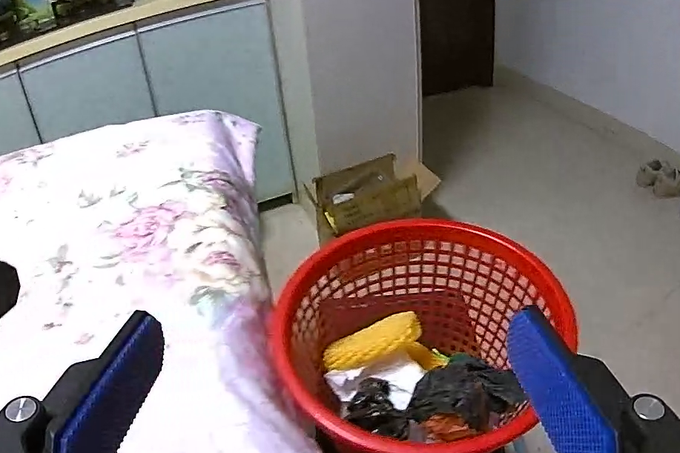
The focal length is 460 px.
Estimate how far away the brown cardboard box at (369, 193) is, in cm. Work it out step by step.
Real size ≈ 33.9 cm
Opposite edges: (316, 208), (436, 176)
Size in the image = √((436 - 316)² + (208 - 176)²) = 124 px
Distance = focal length · real size / size in the image = 460 · 33.9 / 124 = 125.8 cm
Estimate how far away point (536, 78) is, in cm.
216.8
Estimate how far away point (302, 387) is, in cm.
24.9
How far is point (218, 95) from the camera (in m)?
1.292
